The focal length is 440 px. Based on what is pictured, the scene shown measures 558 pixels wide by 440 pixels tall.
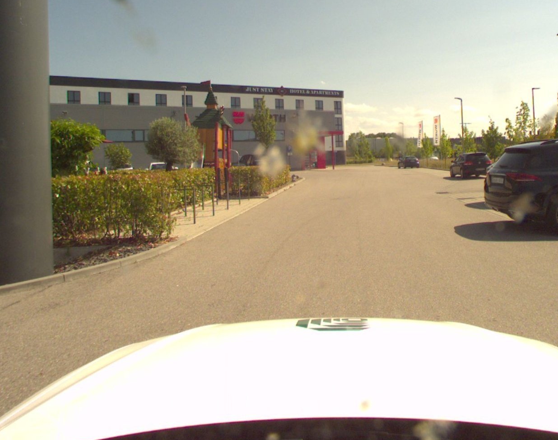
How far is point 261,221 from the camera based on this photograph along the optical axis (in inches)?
416

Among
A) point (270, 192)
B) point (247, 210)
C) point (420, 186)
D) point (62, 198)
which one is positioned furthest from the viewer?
point (420, 186)

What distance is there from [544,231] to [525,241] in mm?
1281

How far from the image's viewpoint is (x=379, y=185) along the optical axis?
21.2 metres

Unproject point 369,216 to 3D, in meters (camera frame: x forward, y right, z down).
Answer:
(10.63, 2.25, -0.09)

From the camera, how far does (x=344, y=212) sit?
453 inches

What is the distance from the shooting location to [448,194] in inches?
614

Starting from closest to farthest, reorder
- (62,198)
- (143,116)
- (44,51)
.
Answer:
(44,51), (62,198), (143,116)

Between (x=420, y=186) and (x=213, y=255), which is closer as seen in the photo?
(x=213, y=255)

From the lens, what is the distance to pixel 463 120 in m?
33.4

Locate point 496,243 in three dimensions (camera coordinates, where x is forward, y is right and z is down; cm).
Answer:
(700, 359, 39)

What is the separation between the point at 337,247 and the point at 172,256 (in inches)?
101

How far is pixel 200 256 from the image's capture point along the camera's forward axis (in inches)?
275

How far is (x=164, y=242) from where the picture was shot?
7.81m

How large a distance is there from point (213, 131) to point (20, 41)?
49.8 feet

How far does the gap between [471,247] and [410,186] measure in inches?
535

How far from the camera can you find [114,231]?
7813 millimetres

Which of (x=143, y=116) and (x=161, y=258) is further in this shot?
(x=143, y=116)

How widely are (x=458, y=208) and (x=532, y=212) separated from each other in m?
4.13

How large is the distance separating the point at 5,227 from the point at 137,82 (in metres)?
68.8

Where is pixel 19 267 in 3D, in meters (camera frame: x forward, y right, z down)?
(6.47, -3.44, 0.58)

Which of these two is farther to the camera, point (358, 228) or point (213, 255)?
point (358, 228)

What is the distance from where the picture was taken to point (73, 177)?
9390mm
